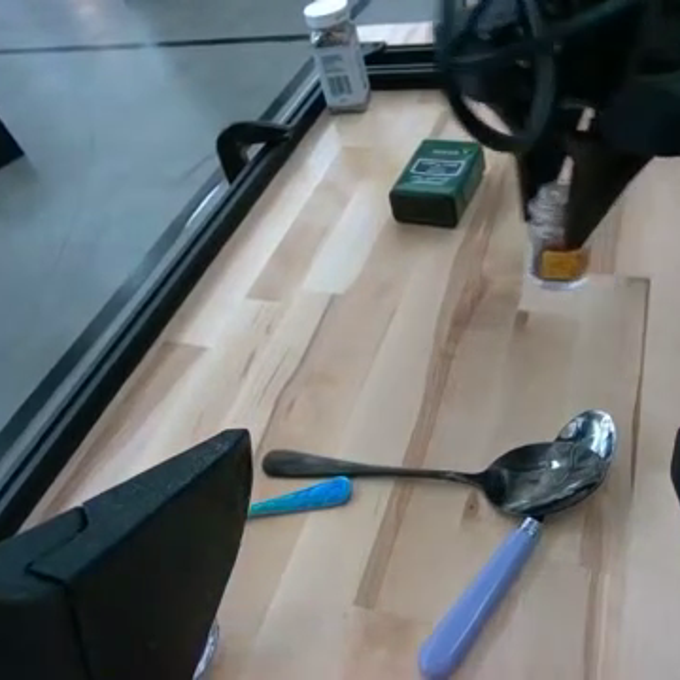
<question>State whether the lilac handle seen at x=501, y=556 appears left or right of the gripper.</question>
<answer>Hmm, right.</answer>
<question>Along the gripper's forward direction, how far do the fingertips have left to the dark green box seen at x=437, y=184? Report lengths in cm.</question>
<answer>Close to 41.9 cm.</answer>
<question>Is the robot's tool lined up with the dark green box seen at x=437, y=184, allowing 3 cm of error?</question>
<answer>Yes</answer>
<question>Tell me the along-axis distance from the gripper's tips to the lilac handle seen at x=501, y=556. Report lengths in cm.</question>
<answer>16.2 cm in the pointing direction.</answer>
